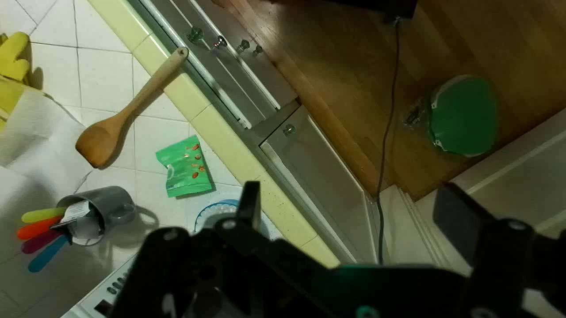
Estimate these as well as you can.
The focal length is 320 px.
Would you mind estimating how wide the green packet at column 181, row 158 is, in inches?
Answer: approx. 2.7 inches
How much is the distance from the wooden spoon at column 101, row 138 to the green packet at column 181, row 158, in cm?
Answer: approx. 16.1 centimeters
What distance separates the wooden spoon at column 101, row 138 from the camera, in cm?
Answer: approx. 60.9 centimeters
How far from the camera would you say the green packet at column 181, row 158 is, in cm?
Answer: approx. 59.7 centimeters
